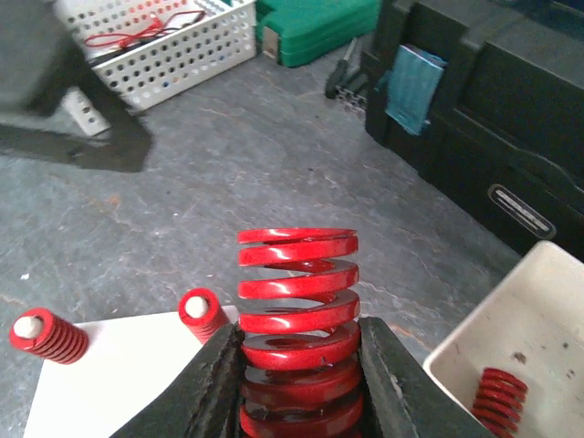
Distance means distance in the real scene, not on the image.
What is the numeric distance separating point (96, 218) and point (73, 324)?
122 millimetres

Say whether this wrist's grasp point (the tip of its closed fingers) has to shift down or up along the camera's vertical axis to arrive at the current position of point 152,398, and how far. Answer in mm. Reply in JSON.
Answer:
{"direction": "down", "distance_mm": 105}

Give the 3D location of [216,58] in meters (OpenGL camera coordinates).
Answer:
(-0.102, 0.223, -0.497)

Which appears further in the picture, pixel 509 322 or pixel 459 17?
pixel 509 322

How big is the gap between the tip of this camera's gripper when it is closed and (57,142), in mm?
102

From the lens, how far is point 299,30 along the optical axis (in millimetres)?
476

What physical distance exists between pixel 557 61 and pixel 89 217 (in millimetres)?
430

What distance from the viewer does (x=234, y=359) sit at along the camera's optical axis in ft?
0.253

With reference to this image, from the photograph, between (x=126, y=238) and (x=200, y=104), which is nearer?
(x=126, y=238)

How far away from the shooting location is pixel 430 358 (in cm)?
22.1

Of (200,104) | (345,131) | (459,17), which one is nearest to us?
(459,17)

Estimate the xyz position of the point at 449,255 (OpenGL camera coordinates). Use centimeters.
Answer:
(15.2, -3.6, -33.6)

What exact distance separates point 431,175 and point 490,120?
0.102 m

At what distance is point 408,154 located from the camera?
38.3cm

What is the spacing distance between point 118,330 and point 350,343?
0.278 m

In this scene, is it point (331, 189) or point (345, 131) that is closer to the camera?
point (331, 189)

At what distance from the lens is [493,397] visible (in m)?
0.244

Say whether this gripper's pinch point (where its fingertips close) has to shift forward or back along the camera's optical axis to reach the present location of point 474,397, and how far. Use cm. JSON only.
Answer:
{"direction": "forward", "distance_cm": 17.1}

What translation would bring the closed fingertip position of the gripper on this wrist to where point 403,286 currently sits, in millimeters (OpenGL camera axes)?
(103, -30, -226)

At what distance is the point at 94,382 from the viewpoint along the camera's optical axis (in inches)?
10.86

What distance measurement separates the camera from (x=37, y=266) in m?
0.351

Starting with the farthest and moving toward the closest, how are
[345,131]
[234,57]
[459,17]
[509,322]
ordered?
[234,57], [345,131], [509,322], [459,17]

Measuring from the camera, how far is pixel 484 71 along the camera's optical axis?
0.842 ft

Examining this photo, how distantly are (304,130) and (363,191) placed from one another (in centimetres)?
11.5

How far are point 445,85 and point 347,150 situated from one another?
0.490 ft

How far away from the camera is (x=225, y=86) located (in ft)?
1.635

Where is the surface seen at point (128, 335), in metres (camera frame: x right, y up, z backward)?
(-0.135, -0.099, -0.295)
